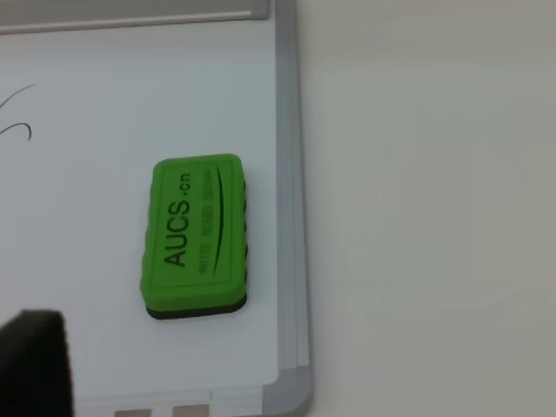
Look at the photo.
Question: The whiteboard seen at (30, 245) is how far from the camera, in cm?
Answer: 48.6 centimetres

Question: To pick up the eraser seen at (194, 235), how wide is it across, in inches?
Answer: 2.3 inches

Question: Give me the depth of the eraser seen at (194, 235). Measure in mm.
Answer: 454 millimetres

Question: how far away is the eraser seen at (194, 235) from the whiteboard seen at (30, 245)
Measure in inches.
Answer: 4.4 inches

